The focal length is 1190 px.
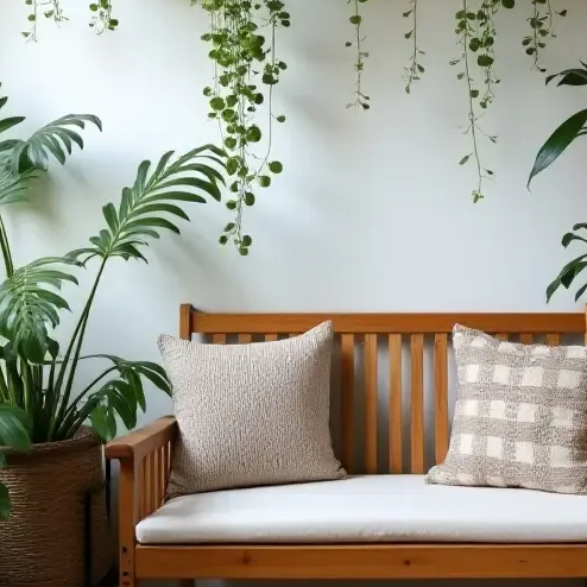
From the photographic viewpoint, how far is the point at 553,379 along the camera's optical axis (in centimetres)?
295

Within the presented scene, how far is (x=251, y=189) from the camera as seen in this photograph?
3.32 metres

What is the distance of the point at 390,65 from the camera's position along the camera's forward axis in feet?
10.8

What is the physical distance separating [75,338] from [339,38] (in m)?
1.08

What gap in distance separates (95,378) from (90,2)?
1.04 metres

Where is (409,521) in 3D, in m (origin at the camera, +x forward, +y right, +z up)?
(2.69, 0.26, -0.51)

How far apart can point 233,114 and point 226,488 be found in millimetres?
941

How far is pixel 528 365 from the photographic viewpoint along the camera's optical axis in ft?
9.82

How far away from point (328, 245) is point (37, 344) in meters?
0.99

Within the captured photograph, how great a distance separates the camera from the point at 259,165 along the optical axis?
3322 mm

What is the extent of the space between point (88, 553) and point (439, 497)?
33.6 inches

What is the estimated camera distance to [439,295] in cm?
331

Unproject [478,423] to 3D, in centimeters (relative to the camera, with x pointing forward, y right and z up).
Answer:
(299, 47, -33)

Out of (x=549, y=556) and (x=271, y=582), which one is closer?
(x=549, y=556)

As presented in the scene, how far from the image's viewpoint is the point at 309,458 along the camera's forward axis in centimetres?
307

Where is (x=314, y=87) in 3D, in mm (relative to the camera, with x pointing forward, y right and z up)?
(3290, 57, 572)

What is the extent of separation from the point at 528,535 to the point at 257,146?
4.31 feet

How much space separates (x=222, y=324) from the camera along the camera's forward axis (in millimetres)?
3287

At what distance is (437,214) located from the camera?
329 cm

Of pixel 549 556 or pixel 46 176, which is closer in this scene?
pixel 549 556
